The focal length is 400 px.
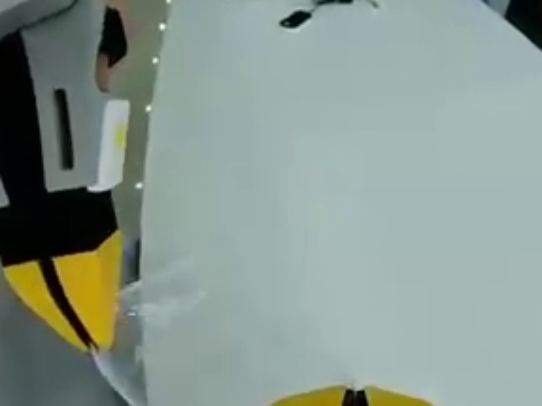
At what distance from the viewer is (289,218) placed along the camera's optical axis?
1.725 ft

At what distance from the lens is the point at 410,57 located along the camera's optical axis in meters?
0.862

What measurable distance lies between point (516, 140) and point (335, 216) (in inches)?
18.00

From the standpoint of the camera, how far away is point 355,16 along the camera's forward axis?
99.8cm

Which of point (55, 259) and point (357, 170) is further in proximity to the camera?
point (357, 170)

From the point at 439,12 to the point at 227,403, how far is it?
1.274 metres

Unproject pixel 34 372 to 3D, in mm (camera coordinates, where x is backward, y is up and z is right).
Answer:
(-289, -148, -219)

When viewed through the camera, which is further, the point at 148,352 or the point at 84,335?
the point at 148,352

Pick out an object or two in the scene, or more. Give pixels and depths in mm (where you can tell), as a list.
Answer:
- white table (463, 203): 565 mm
- crinkled clear bag (155, 289)

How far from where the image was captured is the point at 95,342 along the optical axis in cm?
14.3

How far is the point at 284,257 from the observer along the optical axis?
0.486 metres

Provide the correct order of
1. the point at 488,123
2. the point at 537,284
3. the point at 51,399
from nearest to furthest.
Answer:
1. the point at 51,399
2. the point at 537,284
3. the point at 488,123

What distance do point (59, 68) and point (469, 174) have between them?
638 mm

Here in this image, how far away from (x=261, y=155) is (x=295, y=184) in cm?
7.5

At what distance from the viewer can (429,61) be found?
861 mm

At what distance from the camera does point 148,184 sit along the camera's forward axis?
1.798ft

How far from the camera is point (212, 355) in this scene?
40.0 cm

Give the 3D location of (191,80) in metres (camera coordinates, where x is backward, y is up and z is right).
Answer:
(-0.721, 0.228, -0.156)
